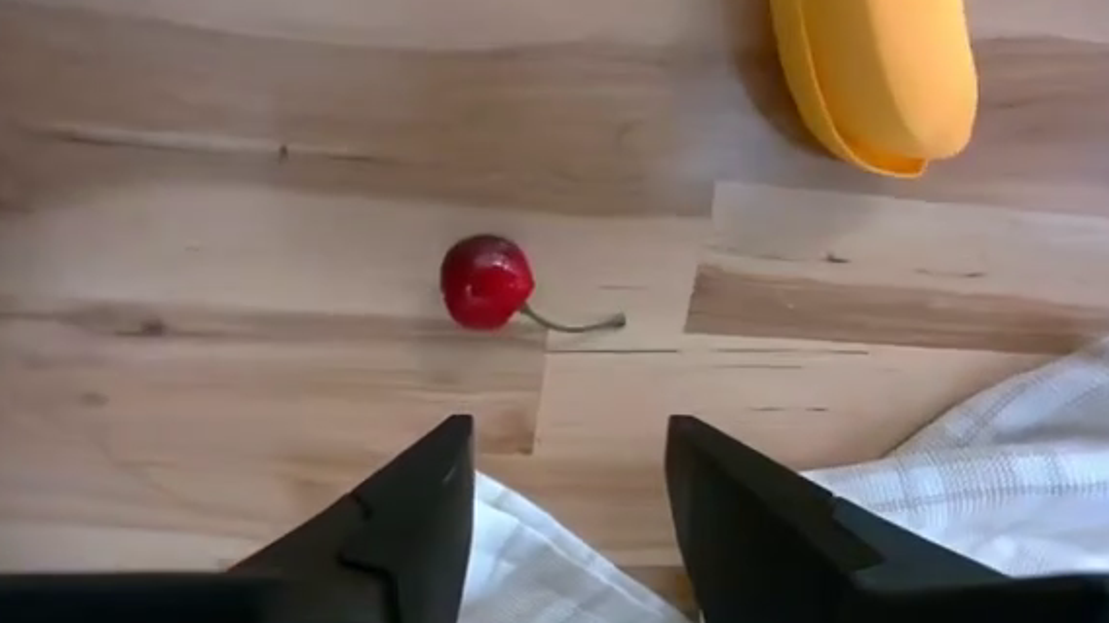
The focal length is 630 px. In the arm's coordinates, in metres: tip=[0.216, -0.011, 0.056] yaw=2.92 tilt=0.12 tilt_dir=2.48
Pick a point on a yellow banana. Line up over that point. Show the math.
Yellow banana: at (876, 71)
Spot straight below the gripper: (532, 304)
Gap right in the image ≈ 0.068 m
Gap up in the image ≈ 0.061 m
Image right, in the arm's axes = (cos(yaw), sin(yaw)) = (cos(2.92), sin(2.92)) = (-0.976, 0.220)
Image up, in the arm's axes = (-sin(yaw), cos(yaw)) = (-0.220, -0.976)
Move = gap right × image right + gap up × image up = 0.068 × (-0.976, 0.220) + 0.061 × (-0.220, -0.976) = (-0.080, -0.045) m
New position = tip + move = (0.216, -0.011) + (-0.080, -0.045) = (0.136, -0.056) m
Distance to move = √((-0.080)² + (-0.045)²) = 0.092 m
Lined up before moving (within 0.02 m)? 0.092 ≥ 0.02, so no
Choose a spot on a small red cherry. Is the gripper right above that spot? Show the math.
Small red cherry: at (488, 285)
Spot straight below the gripper: (532, 304)
Gap right in the image ≈ -0.013 m
Gap up in the image ≈ 0.010 m
Image right, in the arm's axes = (cos(yaw), sin(yaw)) = (cos(2.92), sin(2.92)) = (-0.976, 0.220)
Image up, in the arm's axes = (-sin(yaw), cos(yaw)) = (-0.220, -0.976)
Move = gap right × image right + gap up × image up = -0.013 × (-0.976, 0.220) + 0.010 × (-0.220, -0.976) = (0.010, -0.013) m
New position = tip + move = (0.216, -0.011) + (0.010, -0.013) = (0.226, -0.024) m
Distance to move = √(0.010² + (-0.013)²) = 0.016 m
Lined up (within 0.02 m)? 0.016 < 0.02, so yes
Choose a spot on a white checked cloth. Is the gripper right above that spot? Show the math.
White checked cloth: at (989, 450)
Spot straight below the gripper: (532, 304)
Gap right in the image ≈ 0.132 m
Gap up in the image ≈ -0.042 m
Image right, in the arm's axes = (cos(yaw), sin(yaw)) = (cos(2.92), sin(2.92)) = (-0.976, 0.220)
Image up, in the arm's axes = (-sin(yaw), cos(yaw)) = (-0.220, -0.976)
Move = gap right × image right + gap up × image up = 0.132 × (-0.976, 0.220) + (-0.042) × (-0.220, -0.976) = (-0.120, 0.070) m
New position = tip + move = (0.216, -0.011) + (-0.120, 0.070) = (0.096, 0.059) m
Distance to move = √((-0.120)² + 0.070²) = 0.139 m
Lined up (within 0.02 m)? 0.139 ≥ 0.02, so no
